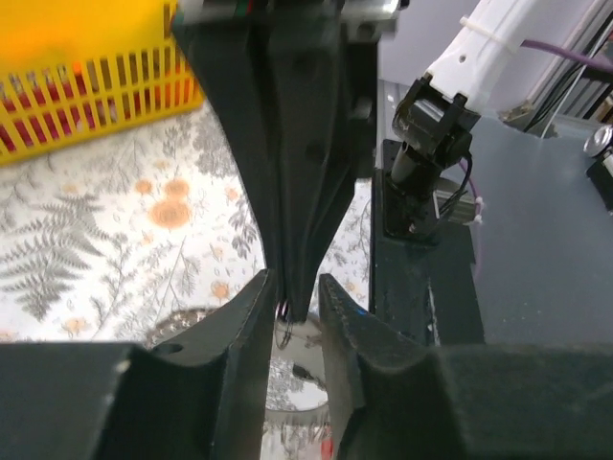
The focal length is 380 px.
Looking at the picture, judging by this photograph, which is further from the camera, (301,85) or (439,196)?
(439,196)

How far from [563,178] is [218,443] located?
704mm

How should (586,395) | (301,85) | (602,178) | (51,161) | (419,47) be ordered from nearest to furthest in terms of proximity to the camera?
(586,395), (301,85), (51,161), (602,178), (419,47)

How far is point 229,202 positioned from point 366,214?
172 mm

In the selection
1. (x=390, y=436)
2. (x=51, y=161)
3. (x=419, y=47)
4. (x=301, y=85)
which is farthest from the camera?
(x=419, y=47)

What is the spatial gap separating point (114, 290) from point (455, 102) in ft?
1.277

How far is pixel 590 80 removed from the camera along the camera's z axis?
0.854m

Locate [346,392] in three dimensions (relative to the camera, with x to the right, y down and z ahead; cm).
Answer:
(0.9, 3.2, 7.5)

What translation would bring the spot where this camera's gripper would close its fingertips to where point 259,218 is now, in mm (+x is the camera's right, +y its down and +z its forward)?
(-15, -24, 9)

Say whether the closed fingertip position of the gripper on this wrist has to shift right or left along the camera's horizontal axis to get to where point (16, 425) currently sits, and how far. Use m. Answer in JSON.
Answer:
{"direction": "left", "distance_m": 0.021}

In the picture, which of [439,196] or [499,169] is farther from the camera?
[499,169]

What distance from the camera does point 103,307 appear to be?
0.346 metres

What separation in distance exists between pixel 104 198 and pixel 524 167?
2.027ft

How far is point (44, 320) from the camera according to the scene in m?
0.330

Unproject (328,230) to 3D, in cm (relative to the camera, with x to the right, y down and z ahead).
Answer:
(1.5, -0.2, 19.0)

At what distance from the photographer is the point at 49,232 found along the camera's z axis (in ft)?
1.274

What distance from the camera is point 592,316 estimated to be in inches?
16.85

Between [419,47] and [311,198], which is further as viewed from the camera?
[419,47]

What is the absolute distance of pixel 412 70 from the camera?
2.271 feet

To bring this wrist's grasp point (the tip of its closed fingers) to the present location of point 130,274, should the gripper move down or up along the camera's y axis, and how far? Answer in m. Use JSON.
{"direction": "down", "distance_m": 0.023}

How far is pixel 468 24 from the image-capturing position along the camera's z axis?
0.368 m

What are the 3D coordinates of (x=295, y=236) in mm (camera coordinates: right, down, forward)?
(-1, 1, 157)

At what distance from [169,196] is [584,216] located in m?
0.585

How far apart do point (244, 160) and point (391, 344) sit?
9.7cm

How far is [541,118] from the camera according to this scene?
663 mm

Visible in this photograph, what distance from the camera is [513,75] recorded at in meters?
0.659

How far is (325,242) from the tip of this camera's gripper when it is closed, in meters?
0.044
